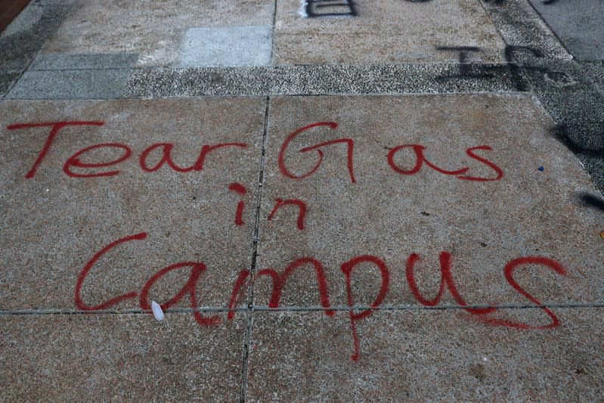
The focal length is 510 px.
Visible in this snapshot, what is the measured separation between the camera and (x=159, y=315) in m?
2.70

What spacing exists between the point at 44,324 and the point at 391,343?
71.6 inches

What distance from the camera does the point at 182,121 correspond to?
4000 millimetres

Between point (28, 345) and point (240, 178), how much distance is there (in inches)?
62.9

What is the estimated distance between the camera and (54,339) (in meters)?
2.62

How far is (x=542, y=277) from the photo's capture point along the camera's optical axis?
2855 mm

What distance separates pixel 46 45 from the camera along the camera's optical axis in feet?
16.4

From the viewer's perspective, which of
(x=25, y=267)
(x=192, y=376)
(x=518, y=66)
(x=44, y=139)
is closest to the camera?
(x=192, y=376)

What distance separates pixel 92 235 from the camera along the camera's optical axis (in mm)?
3146

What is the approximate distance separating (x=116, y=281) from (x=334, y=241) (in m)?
1.29

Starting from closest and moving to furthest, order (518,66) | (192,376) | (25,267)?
(192,376) < (25,267) < (518,66)

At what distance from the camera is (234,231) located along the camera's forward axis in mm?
3146

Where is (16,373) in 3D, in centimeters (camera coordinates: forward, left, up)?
(249, 140, -84)

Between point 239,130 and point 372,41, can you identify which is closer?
point 239,130

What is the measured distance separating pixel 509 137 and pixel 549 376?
1927mm

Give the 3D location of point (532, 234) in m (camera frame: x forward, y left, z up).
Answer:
(3.10, -1.41, -0.20)

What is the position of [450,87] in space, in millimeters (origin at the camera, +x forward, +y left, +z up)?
(4289, -1259, 965)

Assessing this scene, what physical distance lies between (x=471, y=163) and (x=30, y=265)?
9.60ft

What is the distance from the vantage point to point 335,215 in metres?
3.25

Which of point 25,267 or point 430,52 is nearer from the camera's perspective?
point 25,267

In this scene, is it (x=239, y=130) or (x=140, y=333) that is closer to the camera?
(x=140, y=333)

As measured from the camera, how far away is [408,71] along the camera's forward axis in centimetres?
448

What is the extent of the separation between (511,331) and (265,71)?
9.86 ft
